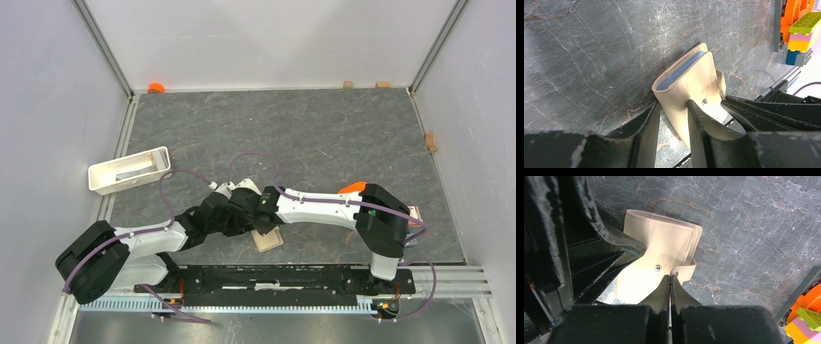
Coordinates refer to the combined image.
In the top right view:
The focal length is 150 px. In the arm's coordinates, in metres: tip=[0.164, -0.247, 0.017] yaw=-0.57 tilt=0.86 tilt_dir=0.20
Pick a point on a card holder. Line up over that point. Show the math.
Card holder: at (695, 79)
Where the gripper would land: (672, 103)
Offset right in the image ~ 0.019 m
Offset up in the image ~ 0.024 m
Image right, in the arm's axes = (cos(yaw), sin(yaw)) = (cos(-0.57), sin(-0.57)) = (0.842, -0.540)
Image up, in the arm's axes = (-sin(yaw), cos(yaw)) = (0.540, 0.842)
Move = offset right * image right + offset up * image up = 0.019 * (0.842, -0.540) + 0.024 * (0.540, 0.842) = (0.029, 0.010) m
Goal = tip + move = (0.164, -0.247) + (0.029, 0.010) = (0.193, -0.237) m
Distance to move = sqrt(0.029**2 + 0.010**2) = 0.031 m
Already lined up (within 0.02 m)? 0.031 >= 0.02, so no
